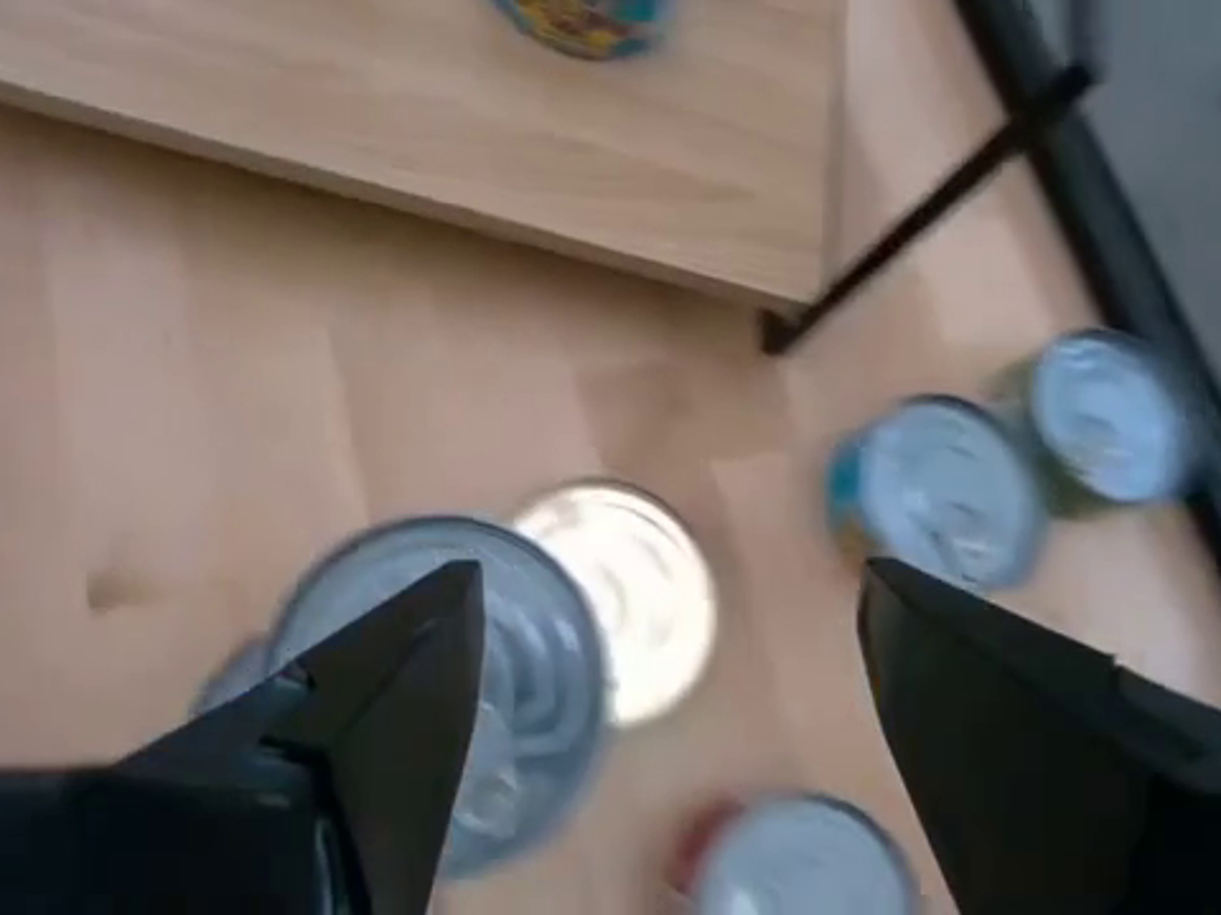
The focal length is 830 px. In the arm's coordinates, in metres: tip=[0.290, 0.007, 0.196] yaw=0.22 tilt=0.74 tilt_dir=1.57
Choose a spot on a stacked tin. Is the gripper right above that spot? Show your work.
Stacked tin: at (538, 667)
Going straight down, the gripper lands at: (550, 674)
Error right in the image ≈ -0.003 m
Error up in the image ≈ 0.003 m
Image right, in the arm's axes = (cos(yaw), sin(yaw)) = (cos(0.22), sin(0.22)) = (0.976, 0.218)
Image up, in the arm's axes = (-sin(yaw), cos(yaw)) = (-0.218, 0.976)
Move = error right × image right + error up × image up = -0.003 × (0.976, 0.218) + 0.003 × (-0.218, 0.976) = (-0.004, 0.002) m
New position = tip + move = (0.290, 0.007) + (-0.004, 0.002) = (0.286, 0.009) m
Length of the move = √((-0.004)² + 0.002²) = 0.004 m
Lined up (within 0.02 m)? 0.004 < 0.02, so yes
